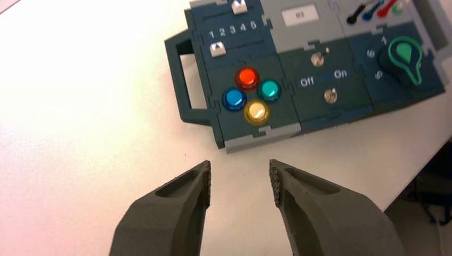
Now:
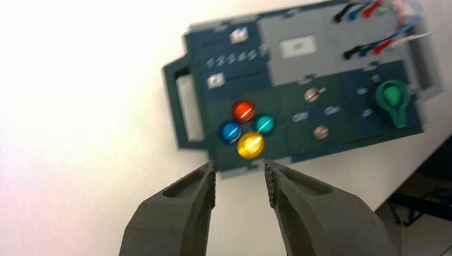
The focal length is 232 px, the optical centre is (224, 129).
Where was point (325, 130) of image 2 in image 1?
[336, 93]
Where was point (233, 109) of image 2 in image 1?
[236, 77]
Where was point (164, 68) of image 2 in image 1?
[165, 41]
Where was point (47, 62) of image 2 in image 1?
[58, 55]
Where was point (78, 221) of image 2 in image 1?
[81, 209]
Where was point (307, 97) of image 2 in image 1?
[315, 62]
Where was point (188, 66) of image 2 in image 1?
[189, 40]
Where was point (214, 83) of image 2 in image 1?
[215, 52]
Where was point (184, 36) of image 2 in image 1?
[186, 11]
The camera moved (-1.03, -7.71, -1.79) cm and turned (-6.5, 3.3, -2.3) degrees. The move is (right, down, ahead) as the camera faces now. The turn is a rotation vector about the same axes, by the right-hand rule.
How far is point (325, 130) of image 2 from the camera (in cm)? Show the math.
Match in image 1: (336, 93)
Lens distortion: small
Corrected for the turn = (336, 93) rotated by (6.5, -3.3, 2.3) degrees = (324, 71)
Parallax in y = 71 - 130 = -59 px
Pixels from centre = 71 - 129 = -58 px
Depth = (focal length * move down - pixels from centre * move ahead) / parallax = (232 * (-7.71) - (-58) * (-1.79)) / (-59) = (-1788.72 - 103.82) / (-59) = -1892.54 / (-59) = 32.1 cm
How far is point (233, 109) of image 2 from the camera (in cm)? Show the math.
Match in image 1: (236, 77)
Lens distortion: small
Corrected for the turn = (236, 77) rotated by (6.5, -3.3, 2.3) degrees = (225, 49)
Parallax in y = 49 - 109 = -60 px
Pixels from centre = 49 - 129 = -80 px
Depth = (focal length * move down - pixels from centre * move ahead) / parallax = (232 * (-7.71) - (-80) * (-1.79)) / (-60) = (-1788.72 - 143.2) / (-60) = -1931.92 / (-60) = 32.2 cm
